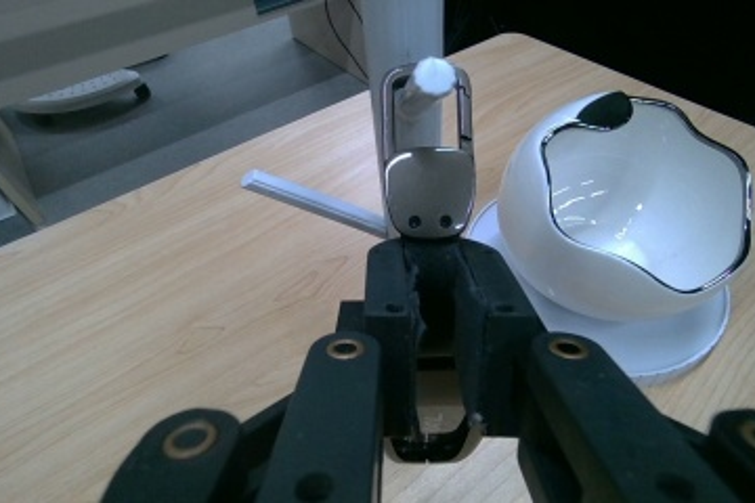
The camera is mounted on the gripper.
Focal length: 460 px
How wide should I open the fingers to get around the bowl in inches? Roughly is fine. Tell me briefly. Best guess: 5 inches.
